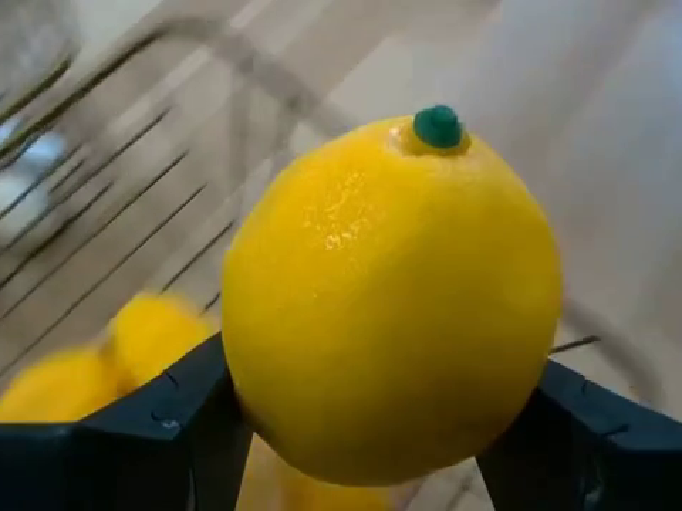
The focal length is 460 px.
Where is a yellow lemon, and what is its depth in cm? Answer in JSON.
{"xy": [391, 290], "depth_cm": 6.0}
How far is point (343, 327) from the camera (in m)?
0.062
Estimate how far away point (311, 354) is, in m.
0.064
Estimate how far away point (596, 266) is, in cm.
29.2
